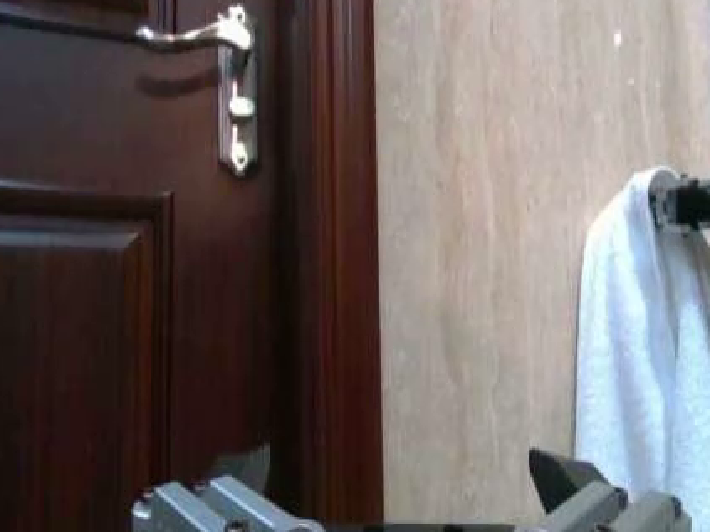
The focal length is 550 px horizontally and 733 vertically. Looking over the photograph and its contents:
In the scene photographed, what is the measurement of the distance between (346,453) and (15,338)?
31.5 centimetres

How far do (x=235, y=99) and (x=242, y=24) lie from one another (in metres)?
0.06

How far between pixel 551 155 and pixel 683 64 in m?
0.23

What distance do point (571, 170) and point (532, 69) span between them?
0.10 m

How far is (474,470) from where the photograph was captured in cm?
53.8

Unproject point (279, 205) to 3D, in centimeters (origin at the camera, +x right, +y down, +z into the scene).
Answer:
(-7.7, -4.7, 59.4)

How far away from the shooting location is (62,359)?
0.53 m

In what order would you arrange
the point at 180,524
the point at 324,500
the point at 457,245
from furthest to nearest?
1. the point at 457,245
2. the point at 324,500
3. the point at 180,524

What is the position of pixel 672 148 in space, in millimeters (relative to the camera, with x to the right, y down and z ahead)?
(387, -107, 656)

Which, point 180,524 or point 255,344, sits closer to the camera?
point 180,524

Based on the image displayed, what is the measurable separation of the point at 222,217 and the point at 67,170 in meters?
0.15

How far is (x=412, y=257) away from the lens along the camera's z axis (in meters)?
0.55

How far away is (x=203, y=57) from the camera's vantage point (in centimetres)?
59.9

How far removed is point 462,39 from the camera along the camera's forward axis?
591 millimetres

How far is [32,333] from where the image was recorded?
1.716ft

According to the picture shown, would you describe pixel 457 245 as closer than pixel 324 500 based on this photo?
No

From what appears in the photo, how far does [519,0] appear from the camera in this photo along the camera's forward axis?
619 mm

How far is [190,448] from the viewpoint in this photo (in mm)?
553

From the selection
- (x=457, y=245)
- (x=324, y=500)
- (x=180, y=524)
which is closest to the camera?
(x=180, y=524)

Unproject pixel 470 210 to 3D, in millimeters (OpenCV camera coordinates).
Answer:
(123, -42, 569)

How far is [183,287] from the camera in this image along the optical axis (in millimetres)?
566

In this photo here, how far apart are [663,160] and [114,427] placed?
25.49 inches
